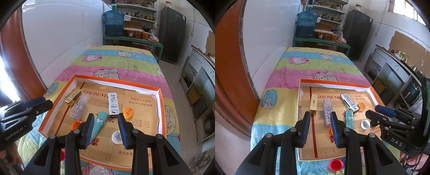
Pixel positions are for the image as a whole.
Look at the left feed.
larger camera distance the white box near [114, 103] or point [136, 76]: point [136, 76]
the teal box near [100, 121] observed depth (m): 0.18
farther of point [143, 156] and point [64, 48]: point [64, 48]
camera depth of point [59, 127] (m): 0.18
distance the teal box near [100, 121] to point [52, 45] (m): 0.36
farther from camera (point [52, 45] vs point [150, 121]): point [52, 45]
